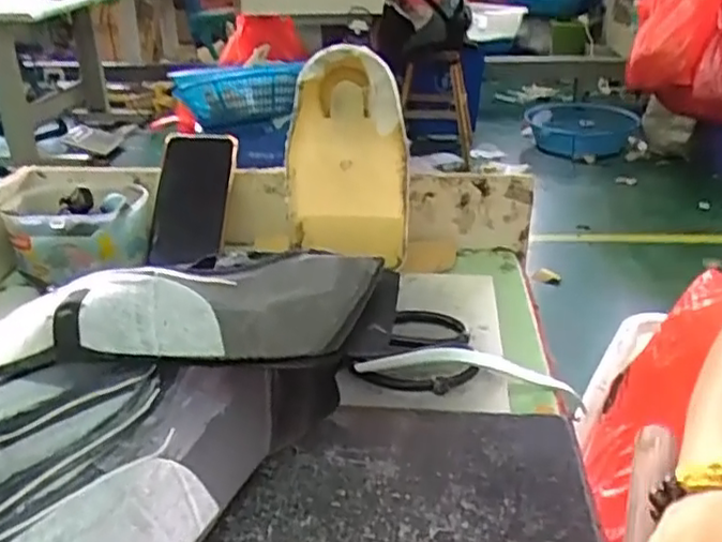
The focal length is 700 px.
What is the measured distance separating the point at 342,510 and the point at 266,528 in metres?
0.04

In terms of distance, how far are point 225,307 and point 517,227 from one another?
41.4 centimetres

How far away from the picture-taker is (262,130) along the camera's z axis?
7.176ft

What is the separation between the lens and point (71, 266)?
0.67 metres

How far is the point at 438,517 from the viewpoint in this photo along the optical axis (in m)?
0.39

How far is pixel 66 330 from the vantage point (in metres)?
0.36

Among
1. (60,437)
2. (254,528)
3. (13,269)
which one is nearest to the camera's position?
(60,437)

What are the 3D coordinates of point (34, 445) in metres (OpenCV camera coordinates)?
(-0.158, 0.085, 0.340)

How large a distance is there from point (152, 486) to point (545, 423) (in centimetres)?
25.1

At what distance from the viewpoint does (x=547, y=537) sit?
1.245ft

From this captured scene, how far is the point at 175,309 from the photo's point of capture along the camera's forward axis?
1.285 ft

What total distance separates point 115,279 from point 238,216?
13.58 inches

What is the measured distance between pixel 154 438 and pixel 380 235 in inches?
12.72

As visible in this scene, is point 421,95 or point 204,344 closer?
point 204,344

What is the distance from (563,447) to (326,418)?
0.15 m

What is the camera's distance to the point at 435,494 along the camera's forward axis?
40.5cm

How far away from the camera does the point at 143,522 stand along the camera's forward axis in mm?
330

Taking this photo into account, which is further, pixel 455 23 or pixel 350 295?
pixel 455 23

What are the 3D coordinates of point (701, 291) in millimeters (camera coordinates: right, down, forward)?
(276, 17, 569)

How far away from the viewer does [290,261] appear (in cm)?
42.6

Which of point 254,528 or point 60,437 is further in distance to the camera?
point 254,528

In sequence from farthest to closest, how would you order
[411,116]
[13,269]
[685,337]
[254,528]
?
1. [411,116]
2. [13,269]
3. [685,337]
4. [254,528]

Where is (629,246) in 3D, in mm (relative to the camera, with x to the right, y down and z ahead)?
(895, -80, 2338)
